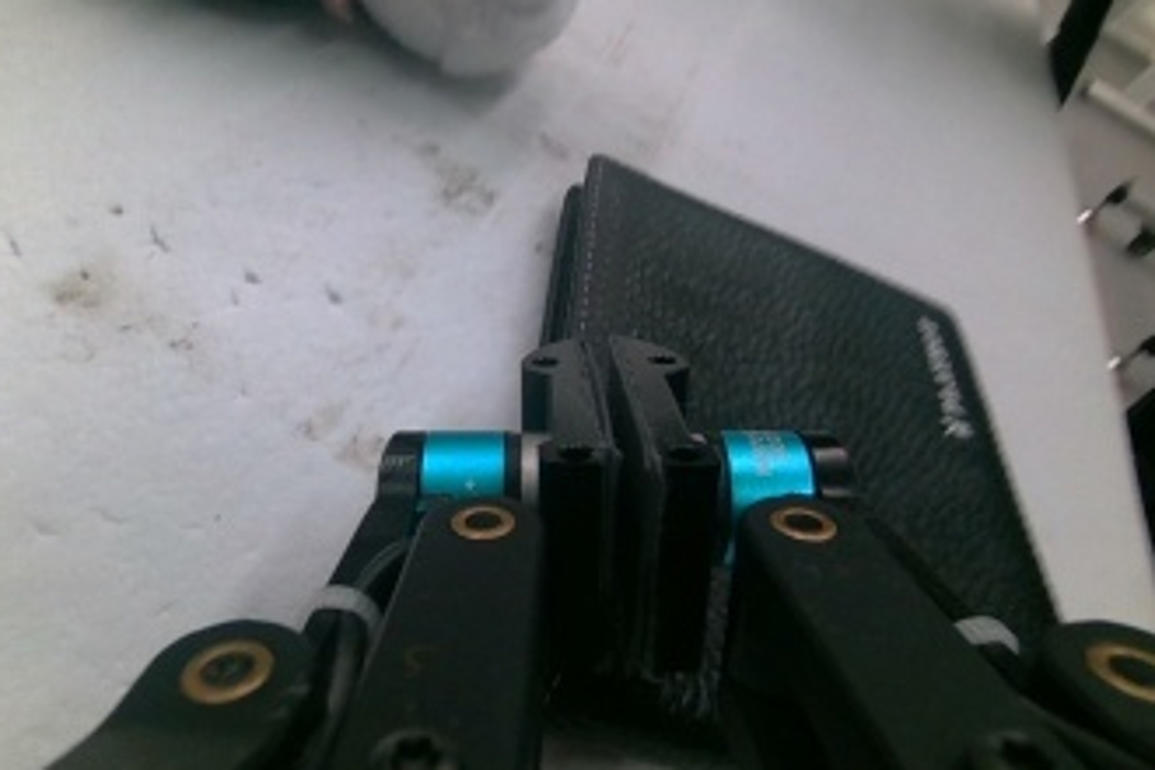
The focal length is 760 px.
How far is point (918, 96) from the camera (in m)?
0.273
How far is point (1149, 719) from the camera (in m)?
0.052
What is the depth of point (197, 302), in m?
0.125
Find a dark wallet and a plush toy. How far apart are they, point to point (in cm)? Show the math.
Dark wallet: pixel (820, 351), depth ≈ 15.6 cm
Plush toy: pixel (474, 22), depth ≈ 16.1 cm
Difference in the image plane ≈ 10.0 cm
Depth difference = 16.1 − 15.6 = 0.5 cm
Total distance = √(difference in the image plane² + depth difference²) = √(10.0² + 0.5²) = 10.0 cm
